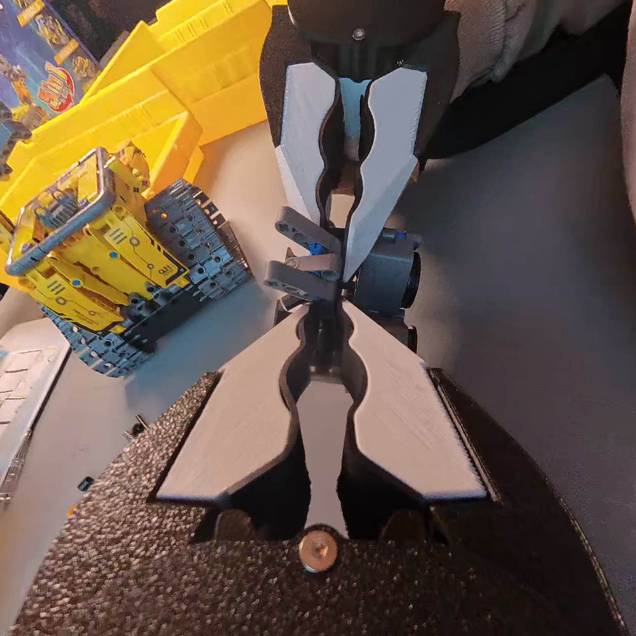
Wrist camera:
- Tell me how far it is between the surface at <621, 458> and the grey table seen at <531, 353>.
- About 58 mm.
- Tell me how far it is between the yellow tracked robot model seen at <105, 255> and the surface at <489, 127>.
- About 292 mm.
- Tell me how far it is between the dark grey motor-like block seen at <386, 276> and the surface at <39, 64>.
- About 655 mm.
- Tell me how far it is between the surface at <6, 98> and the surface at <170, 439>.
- About 666 mm.
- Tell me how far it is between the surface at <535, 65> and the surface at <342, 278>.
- About 236 mm.
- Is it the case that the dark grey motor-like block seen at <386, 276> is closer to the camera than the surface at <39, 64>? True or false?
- True.
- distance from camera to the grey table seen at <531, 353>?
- About 170 mm.
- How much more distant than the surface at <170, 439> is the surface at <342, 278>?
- About 73 mm.
